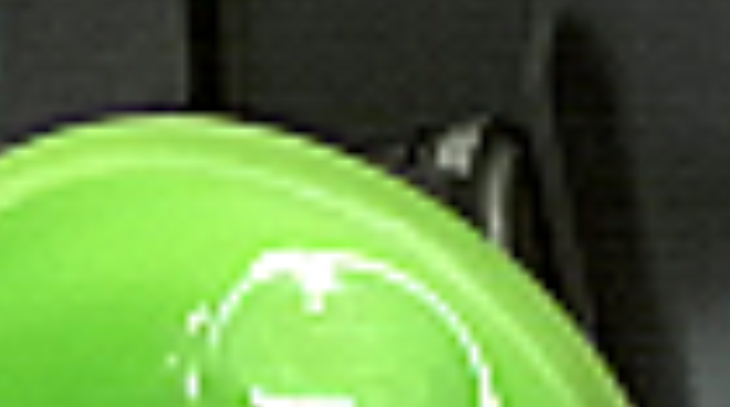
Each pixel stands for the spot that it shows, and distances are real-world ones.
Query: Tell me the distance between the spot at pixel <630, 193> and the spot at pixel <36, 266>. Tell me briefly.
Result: 0.273 m or so.
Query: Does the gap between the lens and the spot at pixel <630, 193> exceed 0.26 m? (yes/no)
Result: yes
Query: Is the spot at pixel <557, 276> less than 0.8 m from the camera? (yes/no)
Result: yes
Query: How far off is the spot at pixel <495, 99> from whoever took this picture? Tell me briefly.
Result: It's roughly 0.433 m from the lens.
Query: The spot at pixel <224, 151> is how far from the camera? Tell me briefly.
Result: 0.125 m from the camera.
